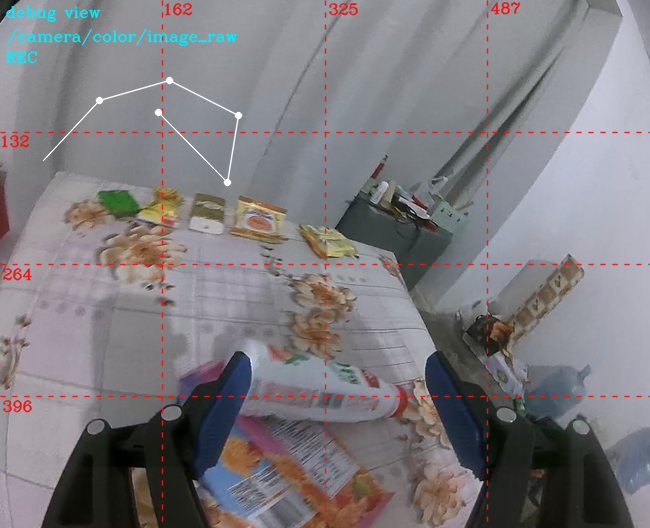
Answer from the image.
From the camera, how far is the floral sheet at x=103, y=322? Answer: Its depth is about 22.3 cm.
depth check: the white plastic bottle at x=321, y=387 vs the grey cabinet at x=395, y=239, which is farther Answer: The grey cabinet sits farther back.
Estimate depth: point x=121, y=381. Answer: That's 19.2 cm.
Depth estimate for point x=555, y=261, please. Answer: I'd estimate 139.4 cm.
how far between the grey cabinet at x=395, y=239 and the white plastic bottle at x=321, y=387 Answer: The distance is about 105.7 cm.
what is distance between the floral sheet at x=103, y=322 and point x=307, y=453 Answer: They're about 24.0 cm apart.
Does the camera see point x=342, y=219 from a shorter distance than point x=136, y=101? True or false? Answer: False.
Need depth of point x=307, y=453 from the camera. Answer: Point x=307, y=453 sits about 21.3 cm away.
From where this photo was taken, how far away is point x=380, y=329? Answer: I'd say 42.3 cm.
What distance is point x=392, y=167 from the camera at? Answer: 128.7 cm or so.
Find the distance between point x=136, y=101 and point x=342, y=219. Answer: Best guess: 95.2 cm.
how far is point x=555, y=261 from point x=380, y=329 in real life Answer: Just about 170.2 cm.
